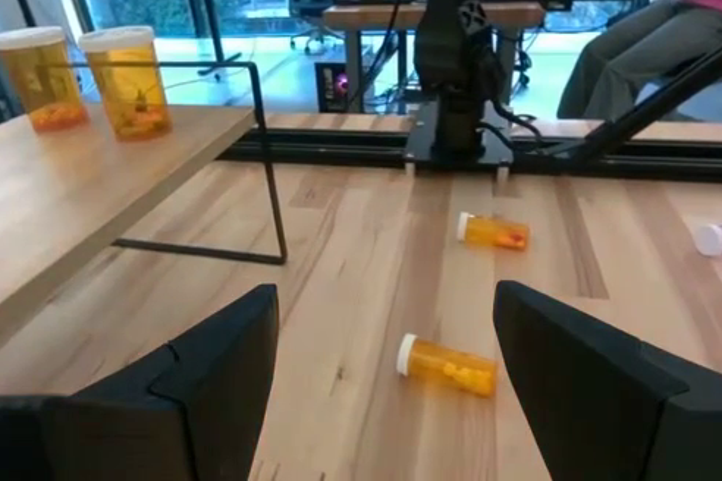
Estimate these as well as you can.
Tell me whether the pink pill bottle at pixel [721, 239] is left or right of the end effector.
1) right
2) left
1
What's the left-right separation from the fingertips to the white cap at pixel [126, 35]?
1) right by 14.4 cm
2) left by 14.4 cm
2
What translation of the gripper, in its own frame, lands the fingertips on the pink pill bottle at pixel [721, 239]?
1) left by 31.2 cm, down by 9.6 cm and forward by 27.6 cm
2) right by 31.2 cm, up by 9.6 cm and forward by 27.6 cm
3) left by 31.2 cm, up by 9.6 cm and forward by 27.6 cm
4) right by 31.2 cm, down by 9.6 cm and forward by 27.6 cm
4
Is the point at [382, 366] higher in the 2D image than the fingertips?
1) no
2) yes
1
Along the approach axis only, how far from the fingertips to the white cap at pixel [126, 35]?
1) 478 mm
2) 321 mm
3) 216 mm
3
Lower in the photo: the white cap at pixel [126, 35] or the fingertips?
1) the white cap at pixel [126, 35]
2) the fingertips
2
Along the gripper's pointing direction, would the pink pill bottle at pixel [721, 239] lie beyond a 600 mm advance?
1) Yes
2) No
2
